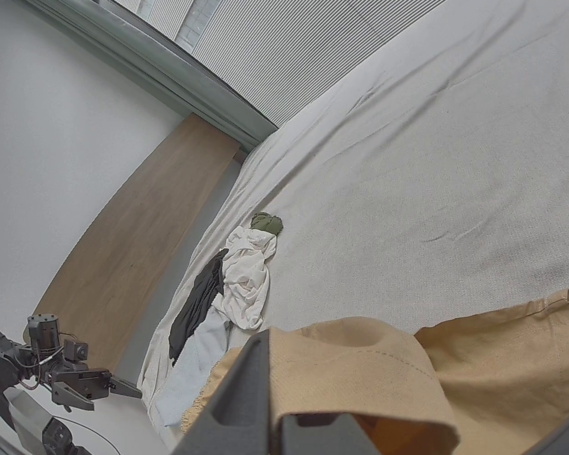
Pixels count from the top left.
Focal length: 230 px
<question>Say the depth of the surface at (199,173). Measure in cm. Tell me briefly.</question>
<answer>Depth: 124.2 centimeters.</answer>
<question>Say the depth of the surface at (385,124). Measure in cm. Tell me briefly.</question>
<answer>Depth: 45.9 centimeters.</answer>
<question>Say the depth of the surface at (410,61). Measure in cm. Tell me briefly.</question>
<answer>Depth: 52.0 centimeters.</answer>
